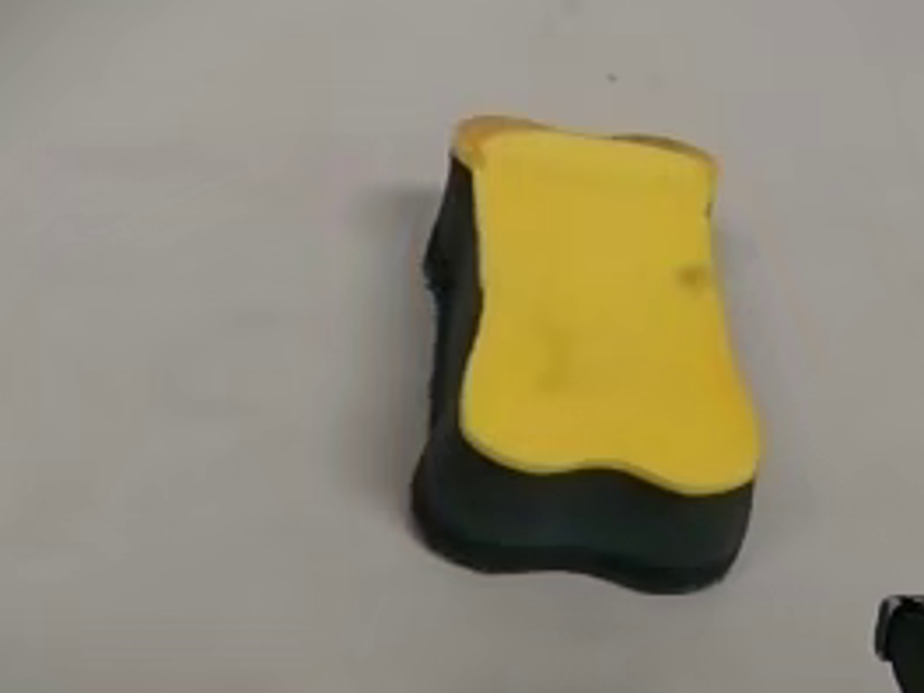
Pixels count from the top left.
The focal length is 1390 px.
I'd like to know the width of the eraser at (593, 355). Roughly is fine. Reply in plain English.
The breadth of the eraser at (593, 355) is about 4cm.
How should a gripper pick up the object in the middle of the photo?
Close the jaws gently across its two long sides and lift it straight up.
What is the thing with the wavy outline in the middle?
It looks like a whiteboard eraser, though it could be a sponge.
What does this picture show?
A yellow and black block with wavy edges, which looks like a whiteboard eraser, lies on a plain light grey surface.
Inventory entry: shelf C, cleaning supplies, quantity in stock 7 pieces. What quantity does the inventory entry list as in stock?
The entry lists 7 pieces in stock.
